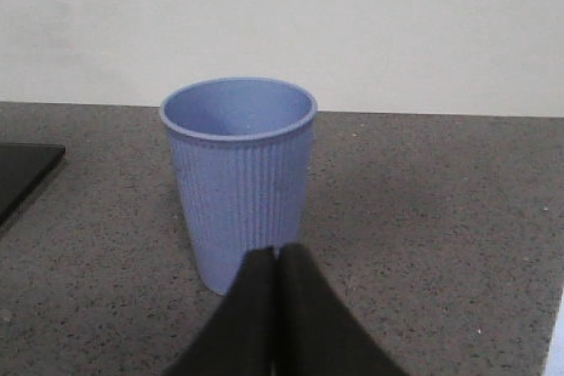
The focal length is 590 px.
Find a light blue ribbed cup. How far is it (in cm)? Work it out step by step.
Position in the image: (232, 208)
Edges: (180, 195), (307, 165)
Size in the image = √((307 − 180)² + (195 − 165)²) = 130 px
Physical size ≈ 6.7 cm
Depth = focal length × physical size / size in the image = 590 × 6.7 / 130 = 30.4 cm
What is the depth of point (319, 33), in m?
0.534
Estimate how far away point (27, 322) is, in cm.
31.8
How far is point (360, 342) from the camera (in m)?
0.074
